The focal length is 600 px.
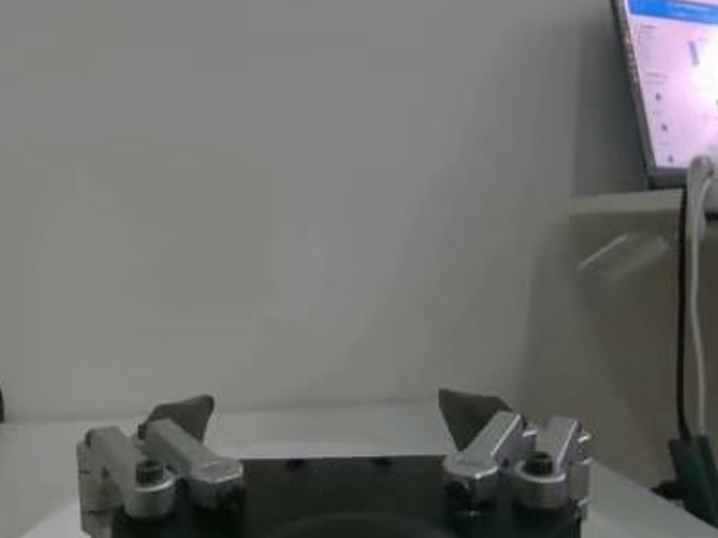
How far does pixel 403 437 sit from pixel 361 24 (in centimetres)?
41.1

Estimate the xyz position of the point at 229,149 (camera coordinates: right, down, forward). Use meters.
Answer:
(-0.129, -0.118, 0.586)

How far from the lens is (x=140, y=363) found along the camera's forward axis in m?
0.57

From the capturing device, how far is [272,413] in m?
0.60

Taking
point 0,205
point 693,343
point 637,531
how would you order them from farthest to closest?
point 0,205
point 693,343
point 637,531

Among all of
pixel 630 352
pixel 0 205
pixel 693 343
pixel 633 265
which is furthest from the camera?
pixel 630 352

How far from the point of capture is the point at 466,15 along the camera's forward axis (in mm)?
649

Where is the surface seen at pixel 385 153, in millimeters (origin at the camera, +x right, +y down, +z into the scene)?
(26, -121, 632)

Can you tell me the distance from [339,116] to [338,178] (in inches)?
2.47

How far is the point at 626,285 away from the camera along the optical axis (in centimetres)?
71.5

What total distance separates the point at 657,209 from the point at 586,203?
0.09 meters

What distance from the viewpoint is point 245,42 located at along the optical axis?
1.915 feet

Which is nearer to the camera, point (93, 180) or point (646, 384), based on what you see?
point (93, 180)

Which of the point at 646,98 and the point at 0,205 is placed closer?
the point at 0,205

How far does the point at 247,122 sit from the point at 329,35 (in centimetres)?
12.3

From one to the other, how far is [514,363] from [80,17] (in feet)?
1.87

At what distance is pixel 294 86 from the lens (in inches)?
23.63

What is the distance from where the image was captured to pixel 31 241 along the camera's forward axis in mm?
538

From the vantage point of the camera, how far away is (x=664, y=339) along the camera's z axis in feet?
2.39

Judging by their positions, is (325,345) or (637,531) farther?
(325,345)

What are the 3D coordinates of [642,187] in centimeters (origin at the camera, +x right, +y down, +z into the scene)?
(32.7, -9.4, 71.7)

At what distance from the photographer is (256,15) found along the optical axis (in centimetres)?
58.5

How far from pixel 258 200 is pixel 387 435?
0.851 ft
